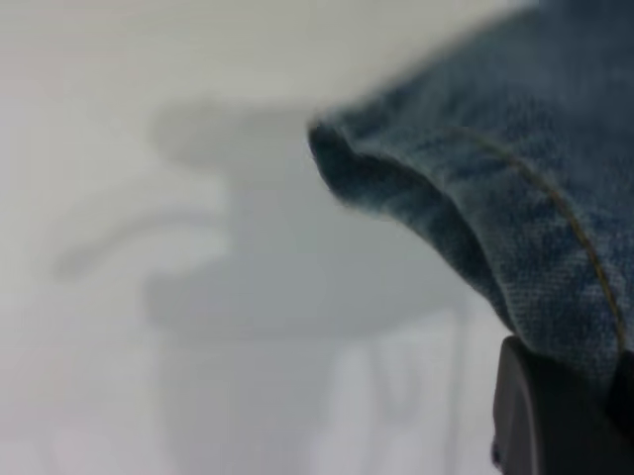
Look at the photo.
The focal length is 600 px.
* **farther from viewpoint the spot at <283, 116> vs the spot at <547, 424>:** the spot at <283, 116>
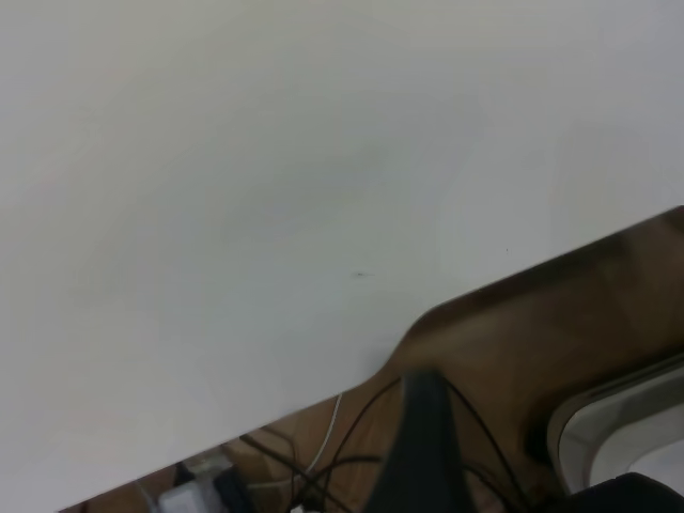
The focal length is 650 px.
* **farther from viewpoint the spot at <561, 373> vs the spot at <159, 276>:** the spot at <561, 373>
